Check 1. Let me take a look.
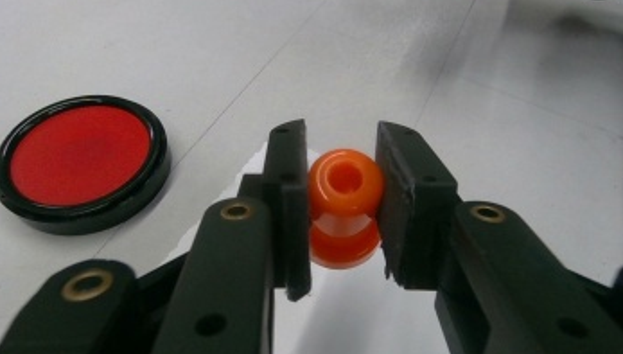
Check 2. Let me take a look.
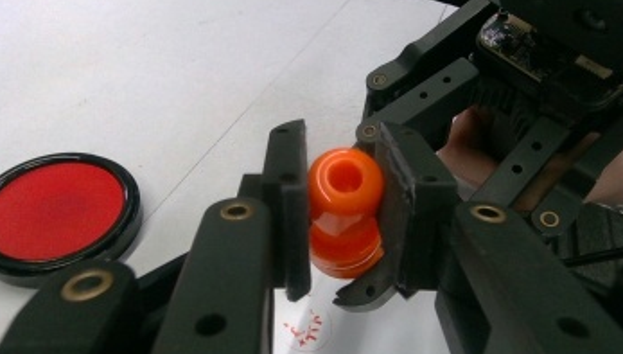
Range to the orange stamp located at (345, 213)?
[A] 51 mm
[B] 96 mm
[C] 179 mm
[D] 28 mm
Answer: B
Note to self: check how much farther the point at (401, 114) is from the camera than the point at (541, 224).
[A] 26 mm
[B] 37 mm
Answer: A
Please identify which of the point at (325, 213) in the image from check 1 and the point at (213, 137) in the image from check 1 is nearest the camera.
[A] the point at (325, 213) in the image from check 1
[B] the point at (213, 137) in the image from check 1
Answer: A
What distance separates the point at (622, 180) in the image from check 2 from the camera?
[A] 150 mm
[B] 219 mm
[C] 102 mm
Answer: A
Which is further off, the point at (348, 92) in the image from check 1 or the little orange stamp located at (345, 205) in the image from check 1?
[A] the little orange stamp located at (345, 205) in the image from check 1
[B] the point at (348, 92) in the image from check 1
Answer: B
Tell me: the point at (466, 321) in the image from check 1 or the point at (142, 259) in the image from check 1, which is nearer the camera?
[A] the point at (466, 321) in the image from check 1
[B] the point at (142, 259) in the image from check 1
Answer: A
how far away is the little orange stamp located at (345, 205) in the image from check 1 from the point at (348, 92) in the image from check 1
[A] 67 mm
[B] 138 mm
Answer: B
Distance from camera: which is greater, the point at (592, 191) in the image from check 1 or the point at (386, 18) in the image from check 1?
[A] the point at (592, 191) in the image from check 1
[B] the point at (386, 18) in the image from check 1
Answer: B
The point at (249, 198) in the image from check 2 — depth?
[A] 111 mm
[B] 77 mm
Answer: B
